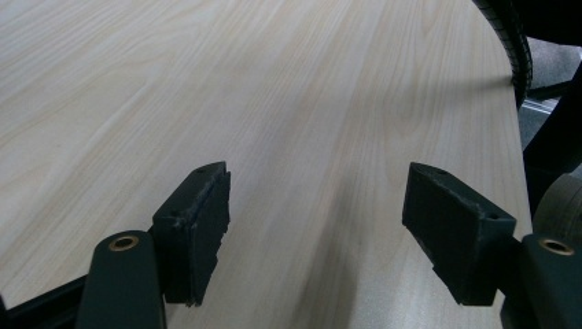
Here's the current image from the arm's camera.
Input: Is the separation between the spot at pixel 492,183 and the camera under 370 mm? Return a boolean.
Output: True
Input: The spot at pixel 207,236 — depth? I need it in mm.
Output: 80
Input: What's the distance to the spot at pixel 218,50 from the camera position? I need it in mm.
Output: 210
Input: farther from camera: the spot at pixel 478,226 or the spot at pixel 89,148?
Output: spot at pixel 89,148
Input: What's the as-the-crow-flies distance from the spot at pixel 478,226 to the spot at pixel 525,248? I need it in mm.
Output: 10
